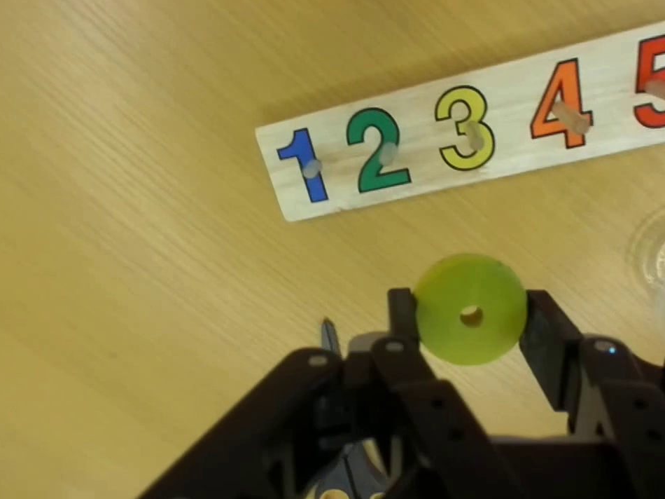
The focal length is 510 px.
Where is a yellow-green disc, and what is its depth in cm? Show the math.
Position in the image: (469, 290)
Edge pixels: (465, 253), (476, 363)
Size in the image = sqrt((476 - 465)^2 + (363 - 253)^2) = 111 px
Real size ≈ 3.6 cm
Distance from the camera = focal length * real size / size in the image = 510 * 3.6 / 111 = 16.5 cm
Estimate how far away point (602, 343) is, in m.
0.127
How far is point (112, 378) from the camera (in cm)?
36.7
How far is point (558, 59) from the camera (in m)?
0.235
